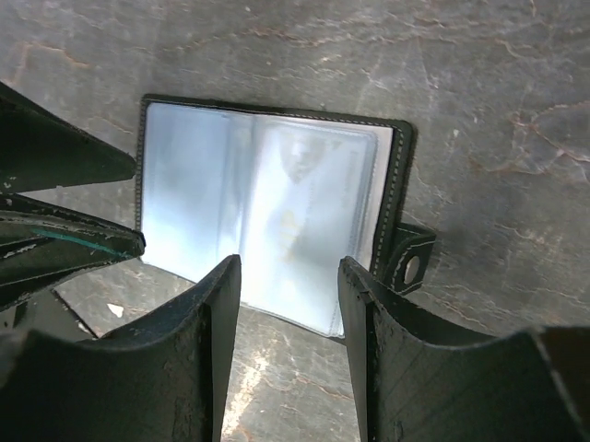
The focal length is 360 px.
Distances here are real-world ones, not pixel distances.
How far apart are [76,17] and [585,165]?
0.294 meters

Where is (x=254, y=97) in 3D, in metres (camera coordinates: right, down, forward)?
(-0.019, -0.062, 0.180)

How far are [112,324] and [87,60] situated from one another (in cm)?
18.6

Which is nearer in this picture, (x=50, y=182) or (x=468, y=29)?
(x=468, y=29)

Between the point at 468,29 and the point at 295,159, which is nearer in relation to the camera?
the point at 468,29

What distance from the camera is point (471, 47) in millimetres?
132

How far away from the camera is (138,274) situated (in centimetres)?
24.3

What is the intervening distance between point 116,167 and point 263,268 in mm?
95

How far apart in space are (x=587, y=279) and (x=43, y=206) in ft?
0.644

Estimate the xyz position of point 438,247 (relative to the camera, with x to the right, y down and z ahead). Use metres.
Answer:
(0.059, 0.010, 0.147)

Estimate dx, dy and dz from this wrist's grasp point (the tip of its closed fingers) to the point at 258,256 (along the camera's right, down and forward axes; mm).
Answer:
(-15, 0, 32)

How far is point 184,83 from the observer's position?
201 mm

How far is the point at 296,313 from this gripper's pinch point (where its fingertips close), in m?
0.040

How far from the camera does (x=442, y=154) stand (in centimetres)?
14.2

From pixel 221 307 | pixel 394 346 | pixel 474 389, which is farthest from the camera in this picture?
pixel 221 307

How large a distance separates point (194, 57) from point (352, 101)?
9.6 centimetres

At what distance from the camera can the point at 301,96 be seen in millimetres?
167

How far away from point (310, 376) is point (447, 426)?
0.140 metres

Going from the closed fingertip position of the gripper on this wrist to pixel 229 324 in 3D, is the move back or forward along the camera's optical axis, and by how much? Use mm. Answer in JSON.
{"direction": "back", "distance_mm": 27}

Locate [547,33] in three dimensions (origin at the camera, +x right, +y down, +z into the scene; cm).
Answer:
(8.6, -6.4, 12.1)

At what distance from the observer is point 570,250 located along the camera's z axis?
0.413 feet

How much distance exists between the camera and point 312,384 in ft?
0.613

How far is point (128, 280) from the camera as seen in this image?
0.249m

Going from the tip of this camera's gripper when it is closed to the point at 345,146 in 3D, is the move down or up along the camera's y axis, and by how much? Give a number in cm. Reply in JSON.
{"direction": "up", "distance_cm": 4.9}

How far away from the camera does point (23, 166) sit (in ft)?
0.564

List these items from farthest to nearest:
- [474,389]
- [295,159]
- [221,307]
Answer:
[295,159] → [221,307] → [474,389]

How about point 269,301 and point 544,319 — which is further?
point 269,301
